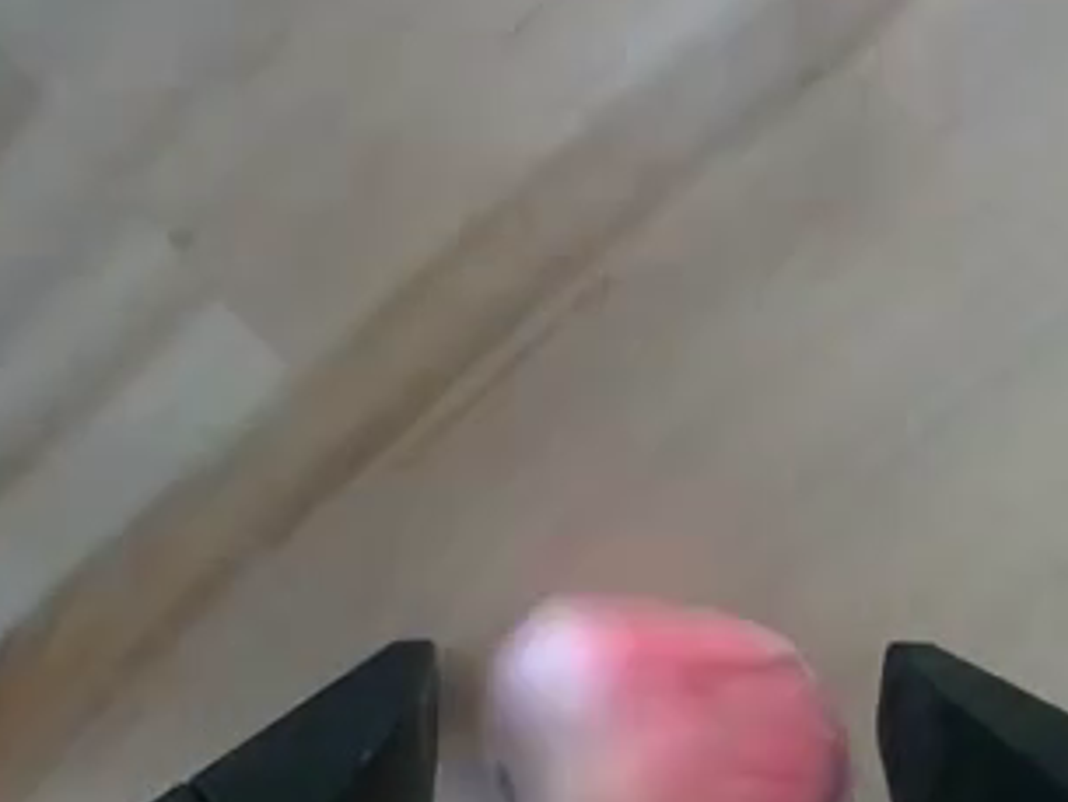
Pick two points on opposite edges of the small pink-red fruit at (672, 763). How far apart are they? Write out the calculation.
Real size ≈ 3.2 cm
Endpoints: (491, 731), (839, 794)
Apparent size = √((839 - 491)² + (794 - 731)²) = 354 px
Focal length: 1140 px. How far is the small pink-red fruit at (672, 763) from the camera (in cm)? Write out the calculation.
Depth = focal length · real size / apparent size = 1140 · 3.2 / 354 = 10.3 cm
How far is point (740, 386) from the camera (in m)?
0.109
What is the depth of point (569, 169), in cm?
10.3
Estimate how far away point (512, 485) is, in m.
0.107
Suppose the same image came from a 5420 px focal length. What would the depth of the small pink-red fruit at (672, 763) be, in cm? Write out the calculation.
Depth = focal length · real size / apparent size = 5420 · 3.2 / 354 = 49.0 cm
